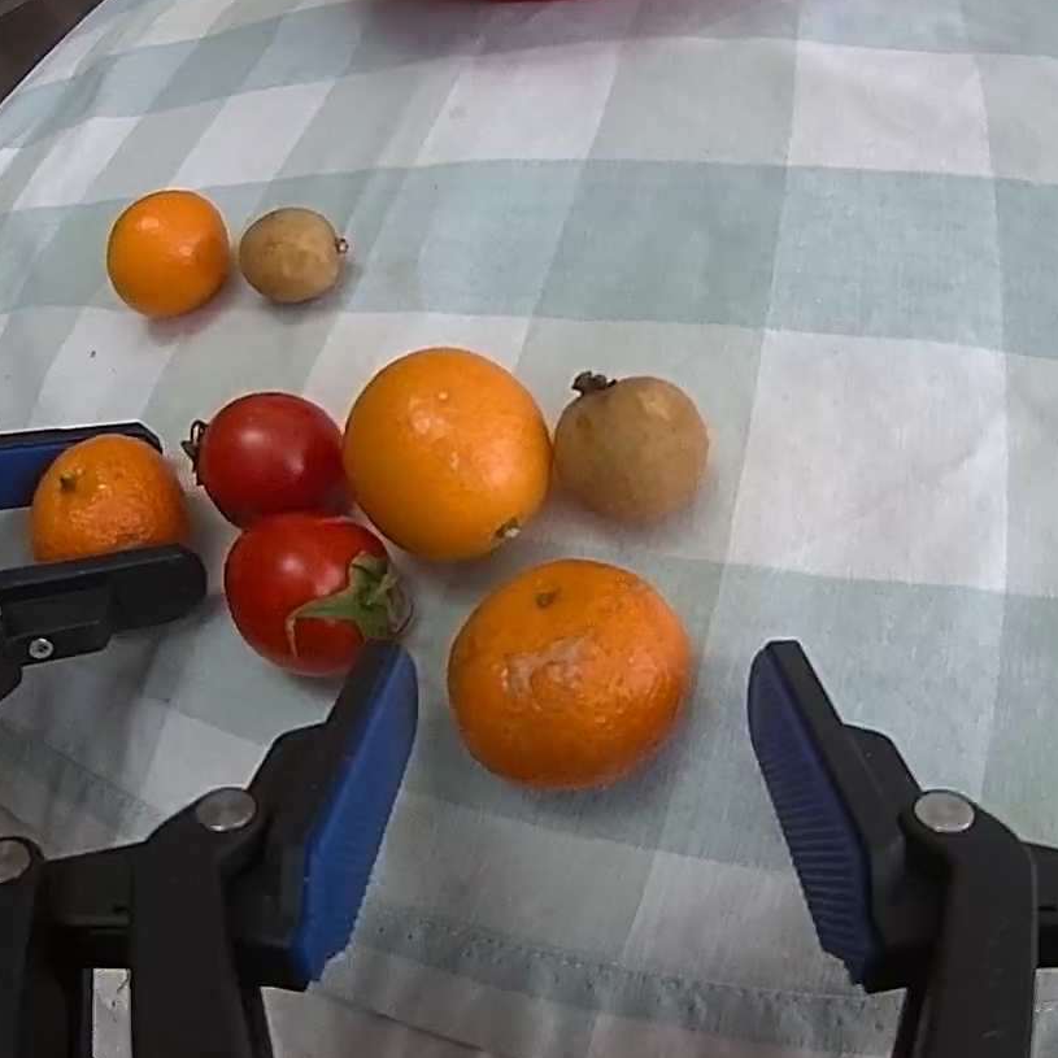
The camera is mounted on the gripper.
Tell me the move, in the camera's own directions (left/right, up/down, forward/back), that brings the small brown fruit at (627, 443) to where the orange at (570, 666) is. In inches, please.
=> left by 0.4 inches, down by 1.2 inches, back by 0.9 inches
Is the orange at (570, 666) under 0.58 inches across? Yes or no?
=> no
In terms of width, is the small brown fruit at (627, 443) larger than 2 inches? Yes or no?
=> no
